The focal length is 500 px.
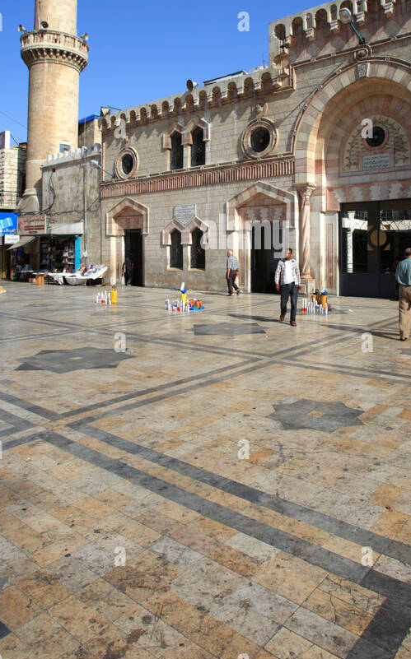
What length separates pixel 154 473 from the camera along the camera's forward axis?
456 cm

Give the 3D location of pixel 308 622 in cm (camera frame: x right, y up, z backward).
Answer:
(56, -154, -278)

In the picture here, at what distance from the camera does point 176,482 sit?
4372mm

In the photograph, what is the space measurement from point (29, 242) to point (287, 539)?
32.0 m

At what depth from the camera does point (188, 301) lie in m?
16.7

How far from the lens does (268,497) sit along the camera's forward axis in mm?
4050

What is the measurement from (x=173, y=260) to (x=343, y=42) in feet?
39.2

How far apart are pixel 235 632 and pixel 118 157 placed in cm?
2577

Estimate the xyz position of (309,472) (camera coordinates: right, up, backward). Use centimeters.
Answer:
(92, -123, -443)

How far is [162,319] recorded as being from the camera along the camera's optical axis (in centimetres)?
1396

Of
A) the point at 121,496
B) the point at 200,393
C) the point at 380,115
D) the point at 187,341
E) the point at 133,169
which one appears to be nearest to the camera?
the point at 121,496

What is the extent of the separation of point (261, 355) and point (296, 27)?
47.1 feet

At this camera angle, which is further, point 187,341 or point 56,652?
point 187,341

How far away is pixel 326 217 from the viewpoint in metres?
18.0

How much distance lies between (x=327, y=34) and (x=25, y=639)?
18922 millimetres

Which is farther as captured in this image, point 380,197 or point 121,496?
point 380,197

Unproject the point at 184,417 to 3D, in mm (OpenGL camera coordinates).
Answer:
(-220, -992, -5934)

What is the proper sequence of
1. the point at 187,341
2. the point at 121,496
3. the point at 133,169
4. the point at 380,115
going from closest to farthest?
the point at 121,496 < the point at 187,341 < the point at 380,115 < the point at 133,169

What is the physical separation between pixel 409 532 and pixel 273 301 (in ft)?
47.9

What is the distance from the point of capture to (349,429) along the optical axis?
5350 millimetres

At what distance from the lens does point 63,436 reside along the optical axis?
5.52m

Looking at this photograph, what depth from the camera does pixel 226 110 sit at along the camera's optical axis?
65.7ft

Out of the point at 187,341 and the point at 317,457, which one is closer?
the point at 317,457
